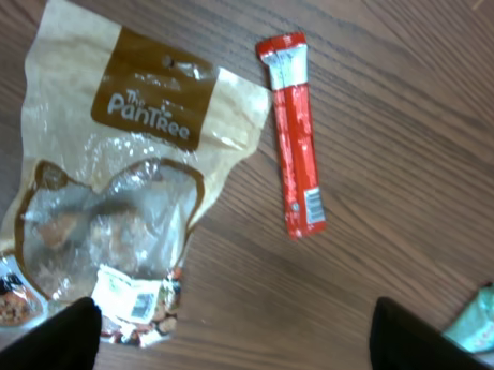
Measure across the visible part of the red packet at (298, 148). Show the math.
Actual span ≈ 15.8 cm
Opposite edges: (279, 36), (313, 233)
Span in pixels = √((313 - 279)² + (233 - 36)²) = 200 px
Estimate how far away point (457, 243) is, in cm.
34.7
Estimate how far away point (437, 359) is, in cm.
6.8
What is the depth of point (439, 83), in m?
0.282
